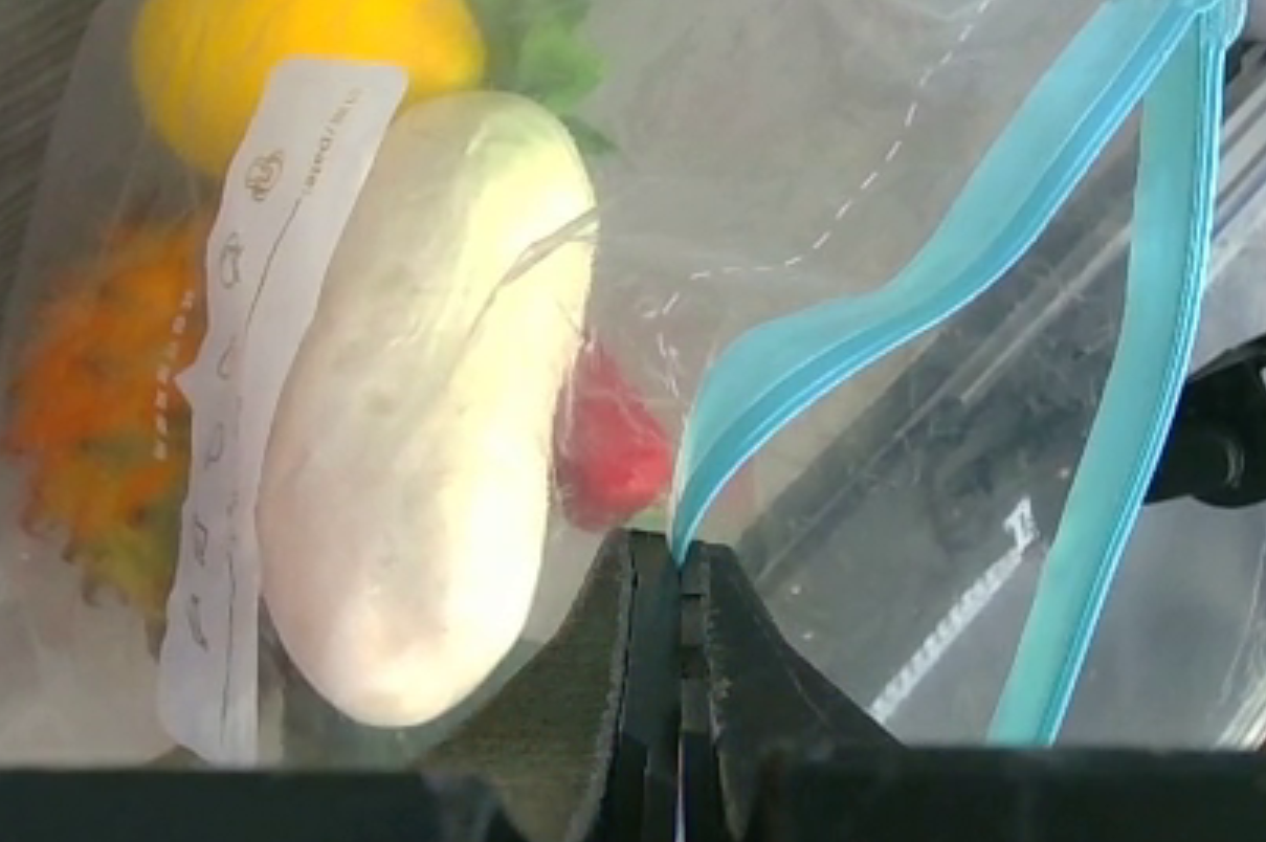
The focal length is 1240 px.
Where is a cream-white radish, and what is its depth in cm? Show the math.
Location: (406, 457)
Opposite edges: (366, 722), (477, 94)
Apparent span = √((477 - 366)² + (722 - 94)²) = 638 px
True span ≈ 11.5 cm
Depth = focal length × true span / apparent span = 1240 × 11.5 / 638 = 22.4 cm
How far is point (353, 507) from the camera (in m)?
0.204
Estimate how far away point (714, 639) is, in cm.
10.6
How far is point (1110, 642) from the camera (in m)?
0.782
